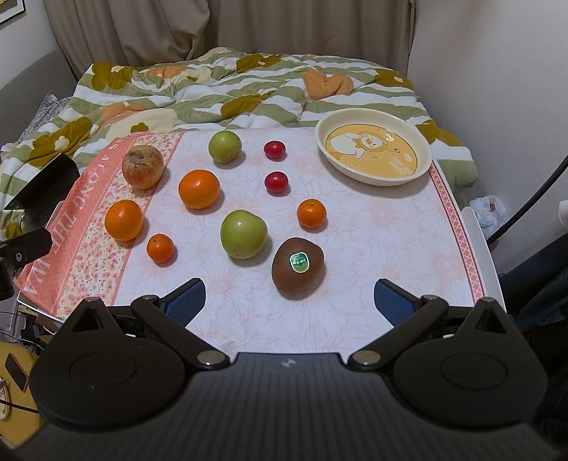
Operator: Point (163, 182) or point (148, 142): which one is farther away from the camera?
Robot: point (148, 142)
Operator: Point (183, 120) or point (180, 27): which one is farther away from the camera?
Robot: point (180, 27)
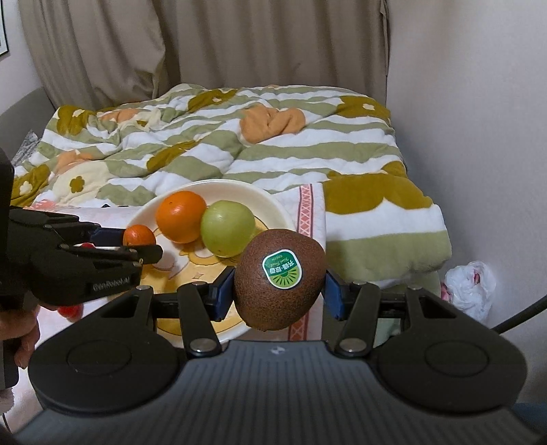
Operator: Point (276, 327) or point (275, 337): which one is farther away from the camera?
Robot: point (275, 337)
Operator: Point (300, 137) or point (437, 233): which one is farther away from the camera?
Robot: point (300, 137)
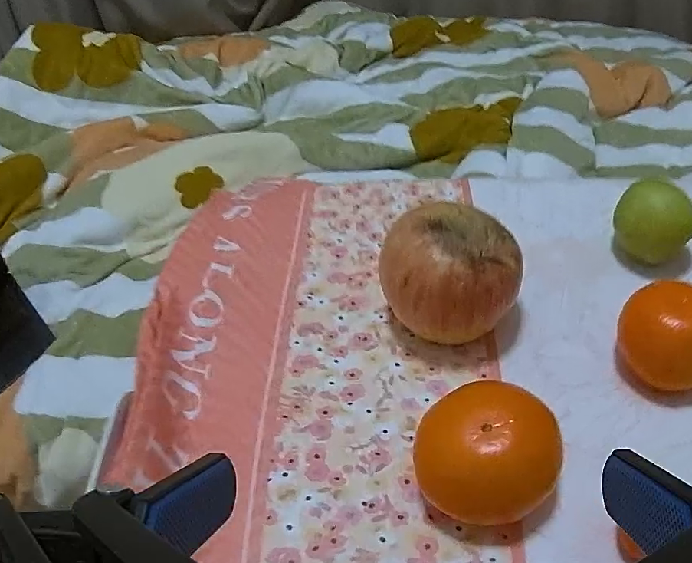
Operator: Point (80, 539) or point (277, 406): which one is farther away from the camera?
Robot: point (277, 406)
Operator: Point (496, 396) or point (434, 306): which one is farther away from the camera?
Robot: point (434, 306)
